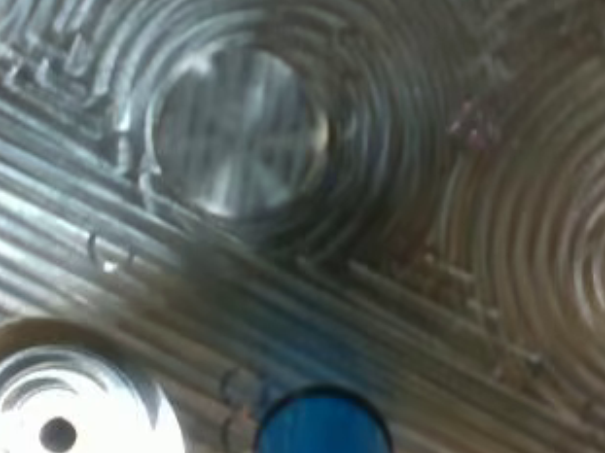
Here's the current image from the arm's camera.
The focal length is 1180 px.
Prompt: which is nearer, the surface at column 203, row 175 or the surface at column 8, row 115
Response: the surface at column 203, row 175

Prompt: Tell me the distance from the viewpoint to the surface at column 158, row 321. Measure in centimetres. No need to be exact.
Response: 16 centimetres

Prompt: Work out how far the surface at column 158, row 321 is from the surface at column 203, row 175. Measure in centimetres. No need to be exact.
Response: 5 centimetres

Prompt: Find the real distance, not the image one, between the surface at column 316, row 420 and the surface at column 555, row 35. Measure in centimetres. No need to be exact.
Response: 6 centimetres

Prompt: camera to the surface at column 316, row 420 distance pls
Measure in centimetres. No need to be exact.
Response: 15 centimetres

